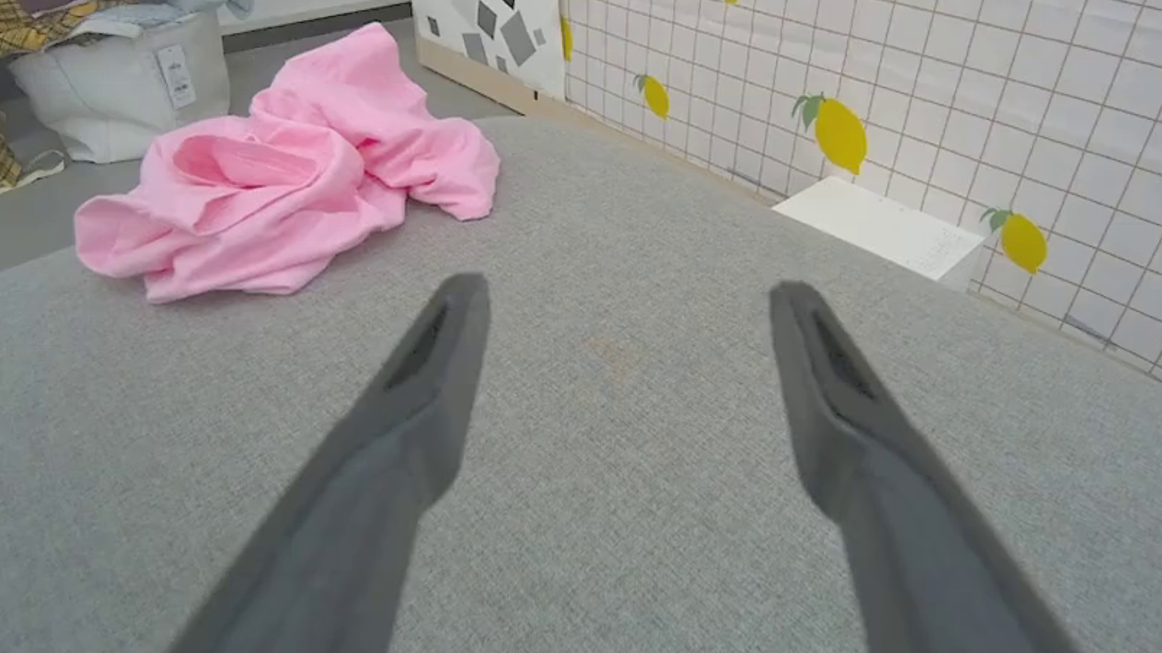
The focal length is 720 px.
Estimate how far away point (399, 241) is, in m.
0.417
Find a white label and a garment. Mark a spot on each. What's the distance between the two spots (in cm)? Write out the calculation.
White label: at (175, 70), depth: about 126.4 cm
Garment: at (272, 188), depth: about 37.8 cm
Offset in the image plane: about 64.6 cm
Depth offset = 126.4 - 37.8 = 88.6 cm
Total distance = sqrt(offset in the image plane^2 + depth offset^2) = sqrt(64.6^2 + 88.6^2) = 109.6 cm
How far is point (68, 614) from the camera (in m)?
0.232
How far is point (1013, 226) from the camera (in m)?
0.822
